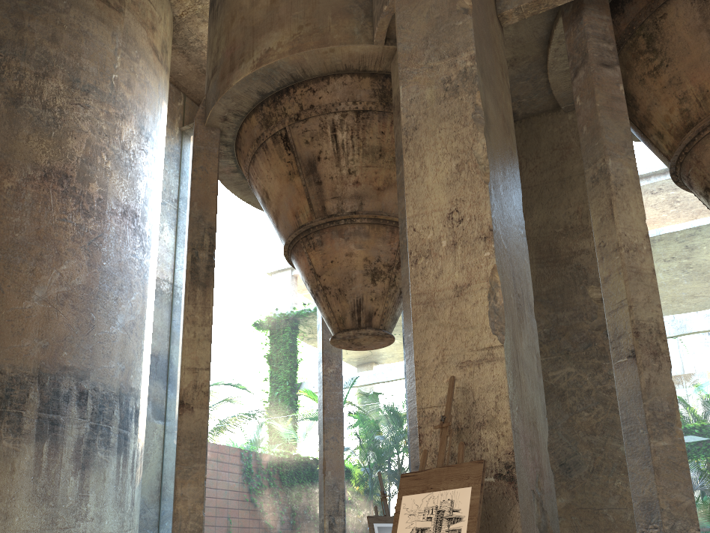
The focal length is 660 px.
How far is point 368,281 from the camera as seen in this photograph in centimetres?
794

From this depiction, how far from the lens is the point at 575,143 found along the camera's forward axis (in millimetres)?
8405

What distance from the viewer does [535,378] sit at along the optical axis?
485 cm

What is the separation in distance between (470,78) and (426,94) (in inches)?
13.8

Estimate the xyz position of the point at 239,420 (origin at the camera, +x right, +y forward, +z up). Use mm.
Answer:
(-6896, 38358, -9144)

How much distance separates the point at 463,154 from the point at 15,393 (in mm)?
6626

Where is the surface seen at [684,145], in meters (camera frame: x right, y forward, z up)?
(3.27, 6.75, 1.19)

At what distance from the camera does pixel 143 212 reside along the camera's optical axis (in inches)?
442

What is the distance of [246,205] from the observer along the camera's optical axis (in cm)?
2689

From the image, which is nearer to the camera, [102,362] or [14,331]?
[14,331]

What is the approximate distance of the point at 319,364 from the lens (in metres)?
10.2

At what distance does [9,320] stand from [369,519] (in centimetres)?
534

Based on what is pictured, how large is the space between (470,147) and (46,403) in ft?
21.8

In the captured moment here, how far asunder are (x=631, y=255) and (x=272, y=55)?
4.50m

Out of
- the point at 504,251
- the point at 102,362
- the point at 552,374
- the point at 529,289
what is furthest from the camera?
the point at 102,362

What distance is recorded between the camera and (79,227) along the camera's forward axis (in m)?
9.77

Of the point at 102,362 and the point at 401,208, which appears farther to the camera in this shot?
the point at 102,362

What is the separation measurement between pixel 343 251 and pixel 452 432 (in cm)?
437

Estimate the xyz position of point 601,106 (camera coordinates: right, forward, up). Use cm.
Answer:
(218, 608, 140)

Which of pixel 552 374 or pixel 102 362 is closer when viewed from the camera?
pixel 552 374

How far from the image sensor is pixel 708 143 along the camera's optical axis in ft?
21.4

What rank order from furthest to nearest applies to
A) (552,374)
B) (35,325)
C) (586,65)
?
1. (35,325)
2. (552,374)
3. (586,65)

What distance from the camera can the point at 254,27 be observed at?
8.07 meters
